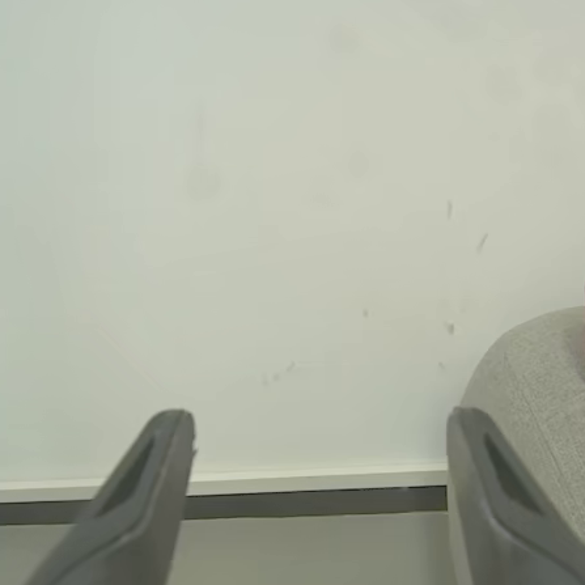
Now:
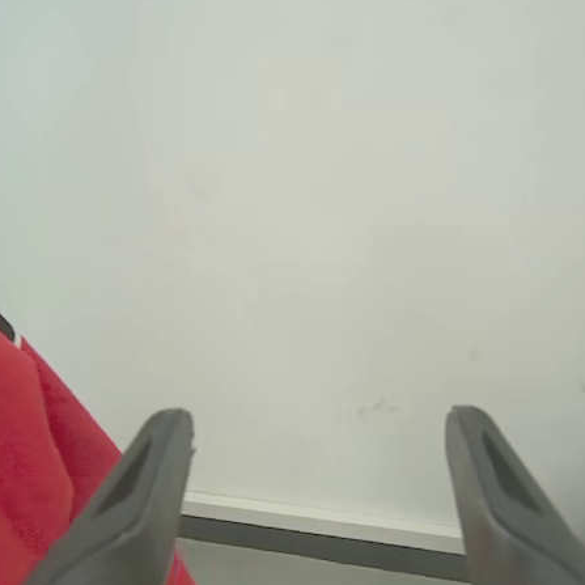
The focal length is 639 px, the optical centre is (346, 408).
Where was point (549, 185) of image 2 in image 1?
[389, 171]
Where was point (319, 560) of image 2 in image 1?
[262, 517]
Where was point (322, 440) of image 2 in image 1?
[248, 407]
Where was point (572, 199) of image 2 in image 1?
[408, 180]
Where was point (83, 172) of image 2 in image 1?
[14, 207]
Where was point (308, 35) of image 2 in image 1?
[189, 78]
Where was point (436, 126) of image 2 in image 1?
[298, 136]
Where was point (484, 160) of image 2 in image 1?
[338, 158]
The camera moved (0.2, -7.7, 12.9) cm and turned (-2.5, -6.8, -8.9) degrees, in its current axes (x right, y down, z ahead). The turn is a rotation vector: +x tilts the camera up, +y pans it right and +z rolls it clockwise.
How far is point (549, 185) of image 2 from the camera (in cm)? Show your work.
Match in image 1: (389, 171)
Lens distortion: small
With the camera's turn undone = (389, 171) rotated by (2.5, 6.8, 8.9) degrees = (507, 150)
Shift in x = 507 − 549 = -42 px
Pixels from centre = 507 − 346 = 161 px
Depth = (focal length × move right − pixels from centre × move ahead) ÷ shift = (639 × 0.2 − 161 × 12.9) ÷ (-42) = (127.8 − 2076.9) ÷ (-42) = -1949.1 ÷ (-42) = 46.4 cm
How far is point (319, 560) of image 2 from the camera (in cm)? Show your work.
Match in image 1: (262, 517)
Lens distortion: small
With the camera's turn undone = (262, 517) rotated by (2.5, 6.8, 8.9) degrees = (325, 479)
Shift in y = 479 − 560 = -81 px
Pixels from centre = 479 − 408 = 71 px
Depth = (focal length × move down − pixels from centre × move ahead) ÷ shift = (639 × (-7.7) − 71 × 12.9) ÷ (-81) = (-4920.3 − 915.9) ÷ (-81) = -5836.2 ÷ (-81) = 72.1 cm
